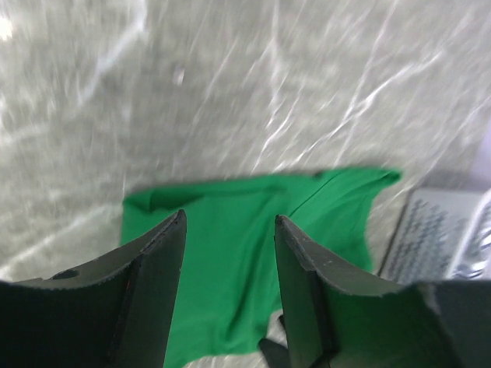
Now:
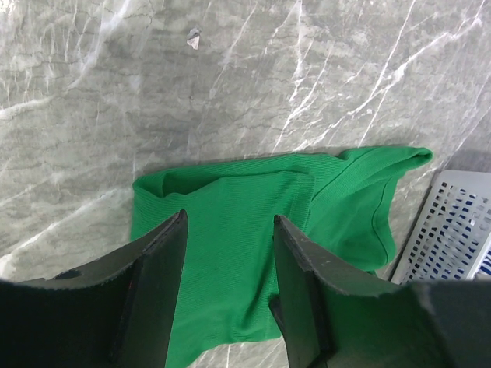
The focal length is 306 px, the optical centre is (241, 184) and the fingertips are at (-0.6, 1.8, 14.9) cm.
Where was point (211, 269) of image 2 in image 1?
[194, 281]
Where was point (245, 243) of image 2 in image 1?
[227, 257]
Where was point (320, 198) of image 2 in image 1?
[298, 215]
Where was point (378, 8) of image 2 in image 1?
[346, 44]
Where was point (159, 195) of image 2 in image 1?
[146, 211]
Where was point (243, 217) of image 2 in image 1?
[225, 232]
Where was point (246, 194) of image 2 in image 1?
[227, 210]
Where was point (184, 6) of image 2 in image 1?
[170, 49]
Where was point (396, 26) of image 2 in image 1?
[364, 58]
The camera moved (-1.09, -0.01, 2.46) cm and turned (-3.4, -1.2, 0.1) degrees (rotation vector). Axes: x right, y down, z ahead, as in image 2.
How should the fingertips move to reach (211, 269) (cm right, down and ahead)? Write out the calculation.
In image 1: (194, 281)
Lens distortion: small, but there's too little parallax to triangulate reliably
Depth by eye ≈ 23.9 cm
Right of the camera = (x - centre x) * depth / focal length = (211 - 241) * 23.9 / 306 = -2.3 cm
Down from the camera = (y - centre y) * depth / focal length = (269 - 184) * 23.9 / 306 = 6.6 cm
Offset = (right, down, depth) - fingertips = (-2.3, 6.6, 23.9) - (-0.6, 1.8, 14.9) = (-1.7, 4.8, 9.0) cm
Between the fingers? no
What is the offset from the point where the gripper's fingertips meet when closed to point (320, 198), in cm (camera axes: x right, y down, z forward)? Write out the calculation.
In image 1: (298, 215)
Lens distortion: small
Corrected for the turn = (298, 215) rotated by (3.4, 1.2, -0.1) degrees = (304, 197)
Disparity in x = 304 - 320 = -16 px
Pixels from centre = 304 - 241 = 63 px
Depth = (focal length * move right - pixels from centre * move ahead) / disparity = (306 * (-1.09) - 63 * 2.46) / (-16) = (-333.54 - 154.98) / (-16) = -488.52 / (-16) = 30.5 cm
Right of the camera = (x - centre x) * depth / focal length = (320 - 241) * 30.5 / 306 = 7.9 cm
Down from the camera = (y - centre y) * depth / focal length = (198 - 184) * 30.5 / 306 = 1.4 cm
Offset = (right, down, depth) - fingertips = (7.9, 1.4, 30.5) - (-0.6, 1.8, 14.9) = (8.5, -0.4, 15.6) cm
Between the fingers? no
